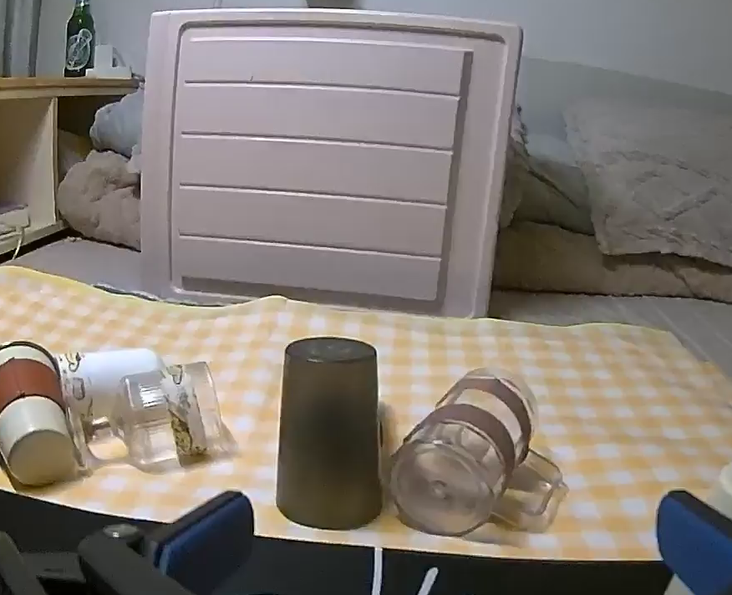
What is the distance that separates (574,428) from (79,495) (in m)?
0.418

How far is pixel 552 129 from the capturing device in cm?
128.9

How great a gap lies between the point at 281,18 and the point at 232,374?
482 mm

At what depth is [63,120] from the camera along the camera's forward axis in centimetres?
119.3

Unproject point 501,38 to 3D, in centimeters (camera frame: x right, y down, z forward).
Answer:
(16.7, -34.2, 75.1)

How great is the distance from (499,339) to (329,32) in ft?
1.504

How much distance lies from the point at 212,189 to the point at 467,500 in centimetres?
63.1

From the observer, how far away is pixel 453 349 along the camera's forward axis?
27.08 inches

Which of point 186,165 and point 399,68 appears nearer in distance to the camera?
point 399,68

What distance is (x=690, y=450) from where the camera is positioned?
47.8 cm

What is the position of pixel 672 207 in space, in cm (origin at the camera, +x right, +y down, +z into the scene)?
(52.0, -16.2, 97.0)

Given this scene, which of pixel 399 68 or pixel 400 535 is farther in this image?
pixel 399 68

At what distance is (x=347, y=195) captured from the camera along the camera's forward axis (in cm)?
83.5

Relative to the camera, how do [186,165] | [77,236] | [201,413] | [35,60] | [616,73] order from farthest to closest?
1. [35,60]
2. [616,73]
3. [77,236]
4. [186,165]
5. [201,413]

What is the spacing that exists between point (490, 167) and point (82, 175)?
2.601ft

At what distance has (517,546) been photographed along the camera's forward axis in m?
0.373

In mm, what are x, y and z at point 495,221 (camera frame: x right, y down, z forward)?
(173, -104, 820)

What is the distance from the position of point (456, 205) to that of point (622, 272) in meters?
0.360

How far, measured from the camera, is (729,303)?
959mm

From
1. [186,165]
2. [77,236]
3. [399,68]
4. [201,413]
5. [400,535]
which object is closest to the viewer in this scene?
[400,535]

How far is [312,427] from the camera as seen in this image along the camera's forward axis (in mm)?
391

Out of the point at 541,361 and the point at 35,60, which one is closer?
the point at 541,361

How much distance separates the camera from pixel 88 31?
4.335 feet
